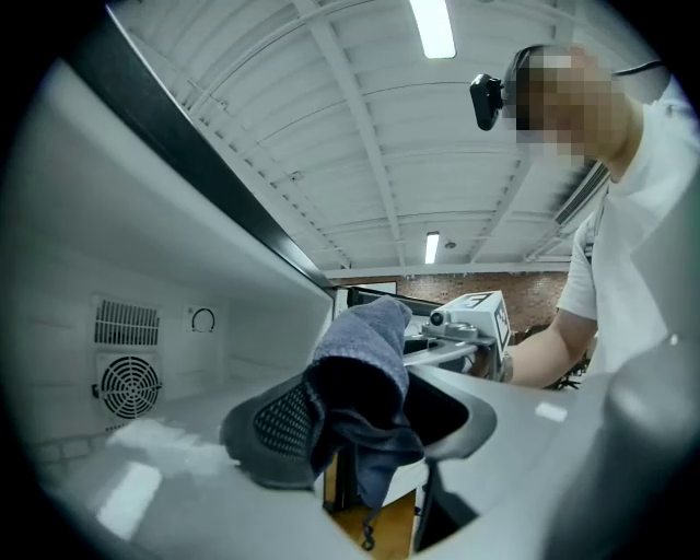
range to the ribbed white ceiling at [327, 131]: 50.3 inches.
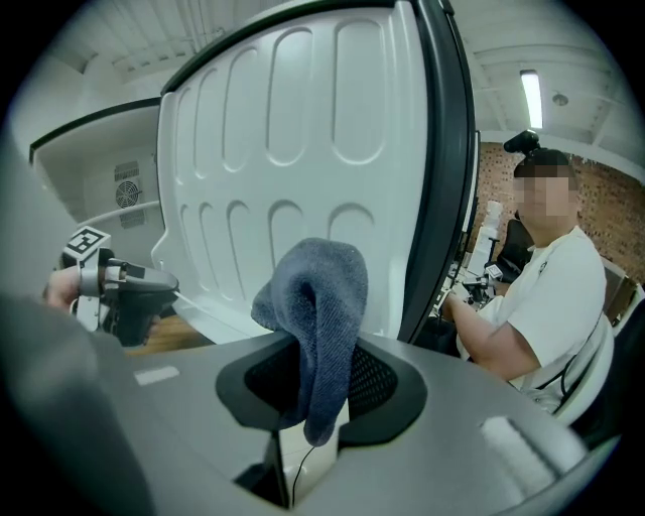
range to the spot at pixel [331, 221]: 5.0 inches.
